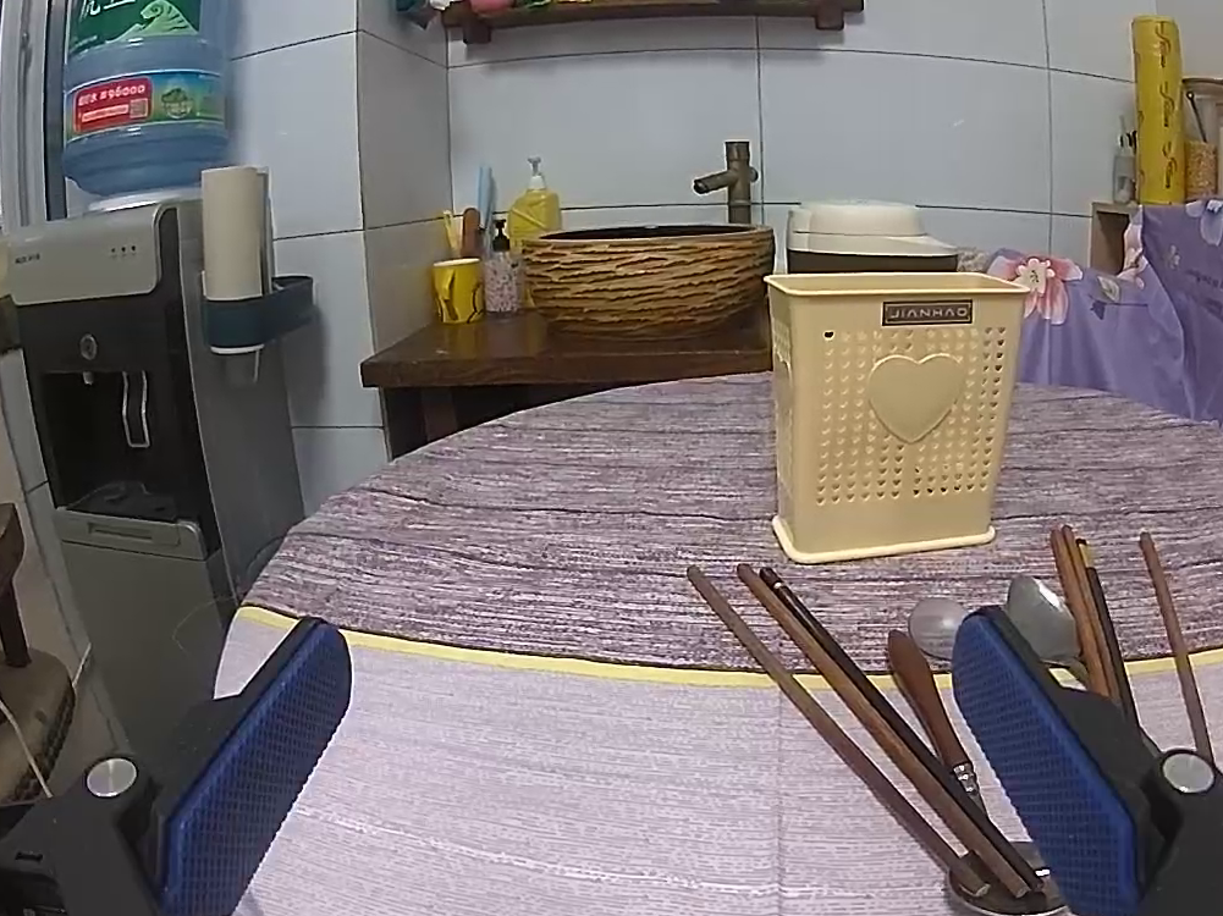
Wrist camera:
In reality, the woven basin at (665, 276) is 15 centimetres wide.
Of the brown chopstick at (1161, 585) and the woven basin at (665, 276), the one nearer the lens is the brown chopstick.
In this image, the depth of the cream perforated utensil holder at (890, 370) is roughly 38 centimetres.
